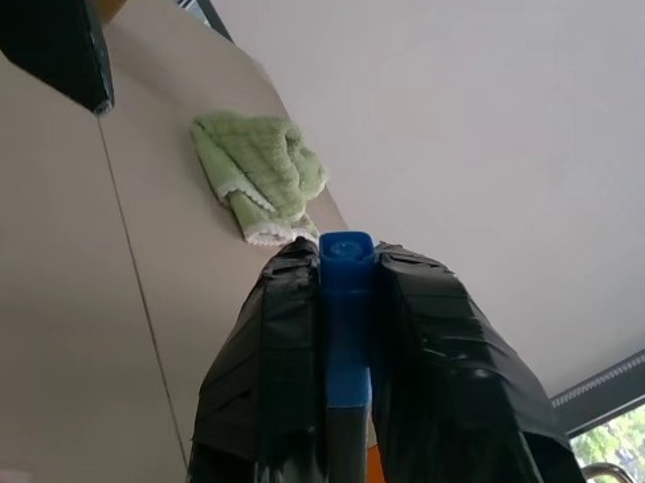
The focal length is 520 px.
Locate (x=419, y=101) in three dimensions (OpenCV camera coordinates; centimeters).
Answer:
(15.0, -21.8, 81.1)

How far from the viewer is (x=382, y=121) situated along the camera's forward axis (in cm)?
82.8

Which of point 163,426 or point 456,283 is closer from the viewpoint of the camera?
point 456,283

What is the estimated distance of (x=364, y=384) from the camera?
93 mm

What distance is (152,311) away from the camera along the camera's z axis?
0.999 feet

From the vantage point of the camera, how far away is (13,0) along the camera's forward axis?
0.13 metres

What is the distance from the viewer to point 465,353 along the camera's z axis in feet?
0.21

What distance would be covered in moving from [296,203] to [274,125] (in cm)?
6.9

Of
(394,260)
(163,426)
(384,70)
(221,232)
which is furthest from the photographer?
(384,70)

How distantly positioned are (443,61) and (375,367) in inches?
31.22

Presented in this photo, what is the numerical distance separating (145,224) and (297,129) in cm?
17.1

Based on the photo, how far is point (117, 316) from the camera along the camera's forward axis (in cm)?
28.1

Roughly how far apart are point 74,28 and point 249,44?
91.0 cm

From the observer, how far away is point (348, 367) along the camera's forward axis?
0.09m

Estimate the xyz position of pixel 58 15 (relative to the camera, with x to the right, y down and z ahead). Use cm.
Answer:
(-7.0, -6.0, 13.1)

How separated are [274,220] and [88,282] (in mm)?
185

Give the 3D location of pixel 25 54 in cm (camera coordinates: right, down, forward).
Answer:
(-8.0, -5.1, 13.4)

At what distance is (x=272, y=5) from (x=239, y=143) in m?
0.64

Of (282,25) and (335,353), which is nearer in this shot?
(335,353)

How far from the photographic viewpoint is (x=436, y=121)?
2.630ft

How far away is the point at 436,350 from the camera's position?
63 millimetres

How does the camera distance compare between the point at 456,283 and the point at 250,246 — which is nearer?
the point at 456,283

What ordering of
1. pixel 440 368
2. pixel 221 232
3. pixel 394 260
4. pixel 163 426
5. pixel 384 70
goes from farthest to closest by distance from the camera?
pixel 384 70 → pixel 221 232 → pixel 163 426 → pixel 394 260 → pixel 440 368
